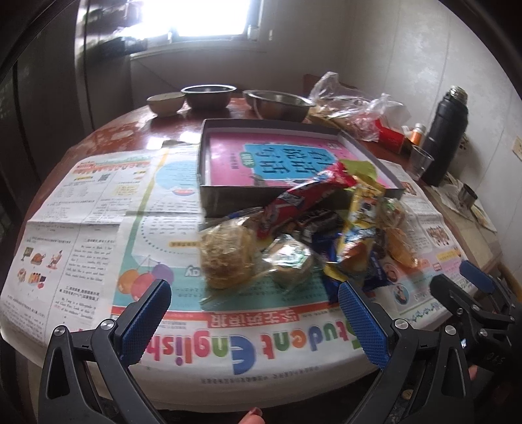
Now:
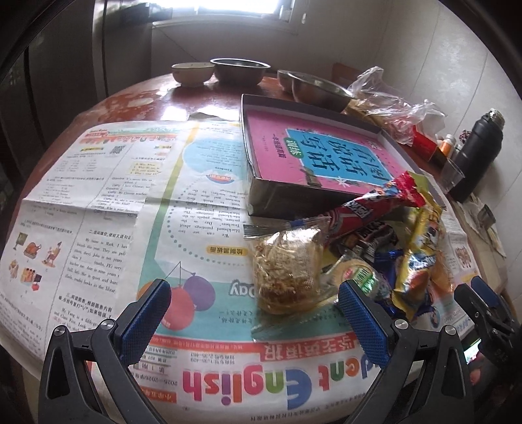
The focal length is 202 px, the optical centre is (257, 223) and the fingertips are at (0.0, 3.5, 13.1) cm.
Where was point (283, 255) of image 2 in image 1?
[218, 239]
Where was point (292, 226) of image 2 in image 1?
[230, 218]
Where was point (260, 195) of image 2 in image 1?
[207, 198]
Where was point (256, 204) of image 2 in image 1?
[206, 207]
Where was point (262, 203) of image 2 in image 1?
[211, 205]
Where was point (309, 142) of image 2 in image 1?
[263, 152]
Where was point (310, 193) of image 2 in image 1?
[247, 192]
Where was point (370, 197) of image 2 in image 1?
[301, 187]
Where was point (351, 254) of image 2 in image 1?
[285, 236]
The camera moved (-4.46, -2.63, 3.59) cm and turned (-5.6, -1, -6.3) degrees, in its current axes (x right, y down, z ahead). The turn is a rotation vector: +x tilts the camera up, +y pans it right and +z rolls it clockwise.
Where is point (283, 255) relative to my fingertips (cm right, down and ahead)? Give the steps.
Same point in image 1: (218, 239)
Lens distortion: small
Corrected for the turn = (218, 239) rotated by (5.6, 1, 6.3) degrees = (221, 215)
Parallax in x = 221 - 283 = -62 px
Pixels from centre = 221 - 257 = -36 px
Depth = (focal length * move right - pixels from centre * move ahead) / parallax = (202 * (-4.46) - (-36) * 3.59) / (-62) = (-900.92 - (-129.24)) / (-62) = -771.68 / (-62) = 12.4 cm
Right of the camera = (x - centre x) * depth / focal length = (283 - 257) * 12.4 / 202 = 1.6 cm
Down from the camera = (y - centre y) * depth / focal length = (255 - 223) * 12.4 / 202 = 2.0 cm
Offset = (right, down, depth) - fingertips = (1.6, 2.0, 12.4) - (0.0, 3.5, 13.1) = (1.6, -1.5, -0.7) cm
Would closing now pinch that exact spot? maybe
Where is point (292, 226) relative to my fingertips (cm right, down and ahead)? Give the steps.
Same point in image 1: (230, 218)
Lens distortion: small
Corrected for the turn = (230, 218) rotated by (5.6, 1, 6.3) degrees = (235, 195)
Parallax in x = 235 - 292 = -57 px
Pixels from centre = 235 - 257 = -22 px
Depth = (focal length * move right - pixels from centre * move ahead) / parallax = (202 * (-4.46) - (-22) * 3.59) / (-57) = (-900.92 - (-78.98)) / (-57) = -821.94 / (-57) = 14.4 cm
Right of the camera = (x - centre x) * depth / focal length = (292 - 257) * 14.4 / 202 = 2.5 cm
Down from the camera = (y - centre y) * depth / focal length = (226 - 223) * 14.4 / 202 = 0.2 cm
Offset = (right, down, depth) - fingertips = (2.5, 0.2, 14.4) - (0.0, 3.5, 13.1) = (2.5, -3.3, 1.3) cm
Would closing now pinch that exact spot? no
